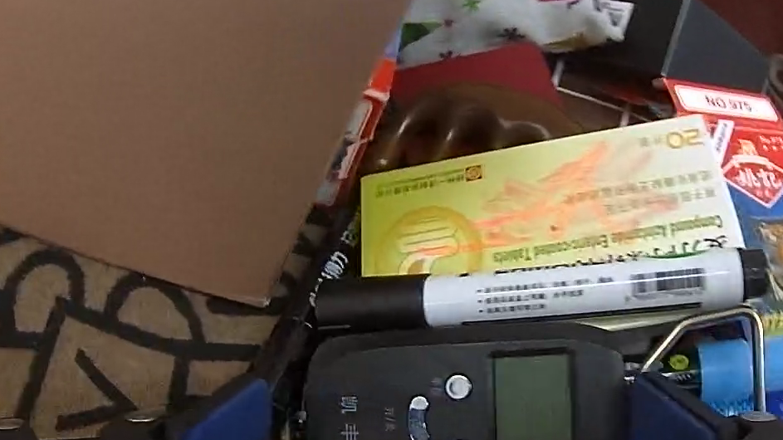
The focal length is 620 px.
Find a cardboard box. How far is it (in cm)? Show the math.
Location: (643, 189)
Endpoints: (362, 239), (720, 179)
Apparent size = √((720 - 362)² + (239 - 179)²) = 363 px
True size ≈ 11.6 cm
Depth = focal length · true size / apparent size = 620 · 11.6 / 363 = 19.8 cm
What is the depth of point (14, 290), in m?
0.146
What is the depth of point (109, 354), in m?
0.152
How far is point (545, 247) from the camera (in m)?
0.181
